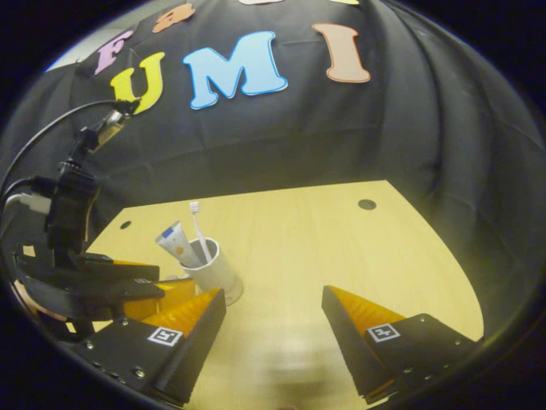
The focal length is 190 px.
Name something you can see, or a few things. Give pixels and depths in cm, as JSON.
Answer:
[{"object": "cup", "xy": [213, 266], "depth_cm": 25.3}]

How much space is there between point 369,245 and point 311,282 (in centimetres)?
16.4

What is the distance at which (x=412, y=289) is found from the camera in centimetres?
24.3

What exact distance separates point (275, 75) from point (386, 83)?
0.391m

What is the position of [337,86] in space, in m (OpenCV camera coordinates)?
(0.214, -0.449, 0.485)

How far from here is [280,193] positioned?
2.111 feet

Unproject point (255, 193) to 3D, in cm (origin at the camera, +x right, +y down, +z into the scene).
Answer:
(-6.2, -4.5, 66.6)

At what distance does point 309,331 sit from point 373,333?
0.223 meters

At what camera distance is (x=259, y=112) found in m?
0.576

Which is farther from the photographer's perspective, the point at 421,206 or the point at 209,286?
the point at 421,206

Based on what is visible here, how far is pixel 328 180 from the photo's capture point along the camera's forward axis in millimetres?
682

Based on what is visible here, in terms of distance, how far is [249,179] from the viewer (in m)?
0.725

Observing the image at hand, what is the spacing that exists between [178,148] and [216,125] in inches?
7.92

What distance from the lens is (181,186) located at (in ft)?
2.546

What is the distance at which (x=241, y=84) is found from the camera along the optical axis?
52.1 cm

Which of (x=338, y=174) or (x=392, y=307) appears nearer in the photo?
(x=392, y=307)

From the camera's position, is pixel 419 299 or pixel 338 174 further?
pixel 338 174

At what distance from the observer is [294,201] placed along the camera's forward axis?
1.922 feet
